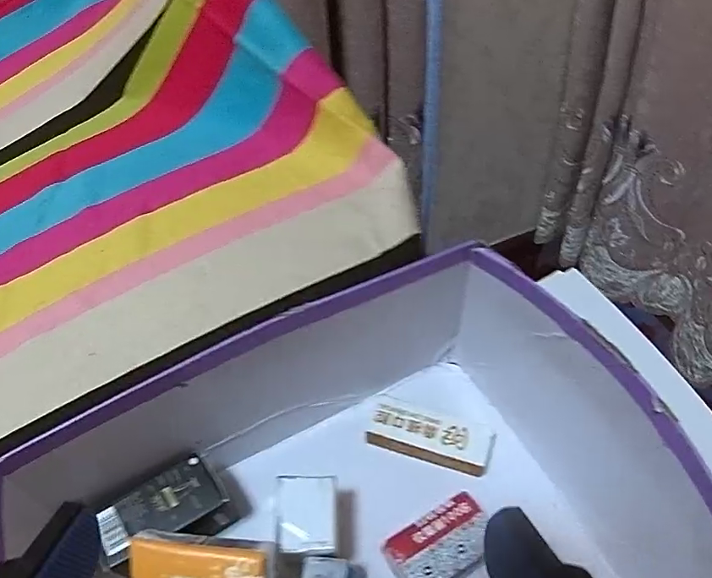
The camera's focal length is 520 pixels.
What distance is there between the red-and-white small box @ (439, 542) and the black packet @ (177, 500)? [metres] Digits only.
0.150
How far from the camera would you say the red-and-white small box @ (439, 542) is? [metres] Digits only.
0.257
Camera distance of the white-and-tan narrow box @ (430, 433)? [metres] Digits only.
0.317
From the camera's point of view, is the black packet @ (177, 500) more than 0.4 m away?
No
